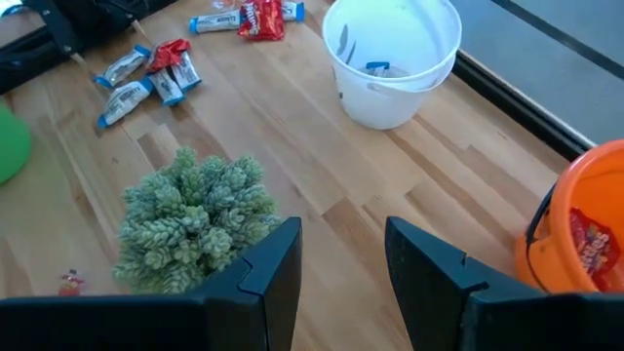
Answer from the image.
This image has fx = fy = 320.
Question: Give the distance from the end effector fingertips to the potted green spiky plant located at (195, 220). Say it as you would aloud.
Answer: One hundred sixty-nine millimetres

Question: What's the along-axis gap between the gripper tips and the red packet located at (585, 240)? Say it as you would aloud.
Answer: One hundred seventy-seven millimetres

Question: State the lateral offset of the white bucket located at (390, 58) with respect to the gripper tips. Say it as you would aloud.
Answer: Right: eighty-eight millimetres

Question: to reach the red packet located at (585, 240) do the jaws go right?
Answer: Yes

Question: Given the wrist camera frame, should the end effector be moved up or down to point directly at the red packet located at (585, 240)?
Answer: Down

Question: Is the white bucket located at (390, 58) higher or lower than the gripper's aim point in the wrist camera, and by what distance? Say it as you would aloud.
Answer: Up: fifty-four millimetres

